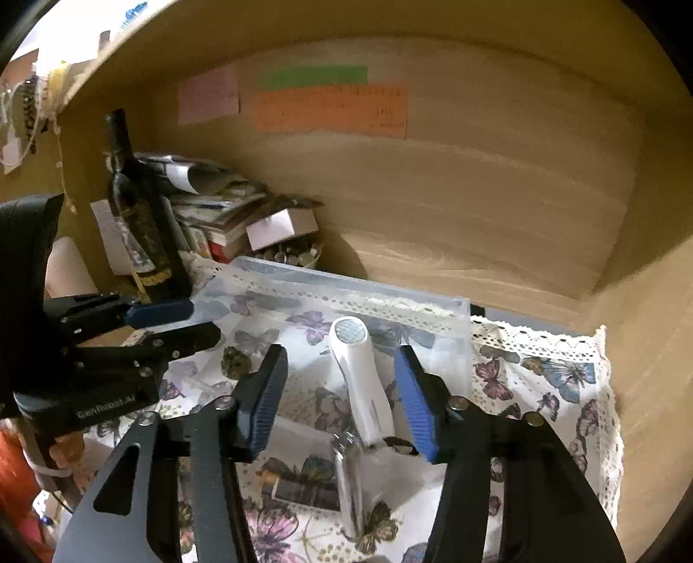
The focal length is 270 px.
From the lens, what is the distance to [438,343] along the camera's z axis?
290 mm

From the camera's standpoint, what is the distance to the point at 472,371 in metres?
0.249

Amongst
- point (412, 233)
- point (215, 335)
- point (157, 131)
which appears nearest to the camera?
point (215, 335)

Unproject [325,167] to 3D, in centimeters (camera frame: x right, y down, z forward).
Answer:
(-1.8, -15.8, 32.7)

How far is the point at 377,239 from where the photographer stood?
36.3cm

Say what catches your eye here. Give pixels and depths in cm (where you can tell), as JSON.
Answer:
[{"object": "dark bottle", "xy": [143, 225], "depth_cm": 26.1}, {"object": "clear plastic box", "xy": [455, 341]}, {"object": "shiny metal cylinder", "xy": [348, 481]}]

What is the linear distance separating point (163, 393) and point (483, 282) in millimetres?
422

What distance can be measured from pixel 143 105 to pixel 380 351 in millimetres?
612

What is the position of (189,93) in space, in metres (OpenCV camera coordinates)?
(-0.252, -0.324, 0.305)

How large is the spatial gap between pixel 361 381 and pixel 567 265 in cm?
31.3

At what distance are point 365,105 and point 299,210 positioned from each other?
0.525ft

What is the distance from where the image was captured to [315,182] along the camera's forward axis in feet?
1.136

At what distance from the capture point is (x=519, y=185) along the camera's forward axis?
0.245 m

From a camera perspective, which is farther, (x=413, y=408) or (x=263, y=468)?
(x=263, y=468)

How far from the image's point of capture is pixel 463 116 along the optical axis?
0.744 ft

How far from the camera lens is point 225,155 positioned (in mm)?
364

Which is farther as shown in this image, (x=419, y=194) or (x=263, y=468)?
(x=419, y=194)

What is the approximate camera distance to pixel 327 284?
295 mm
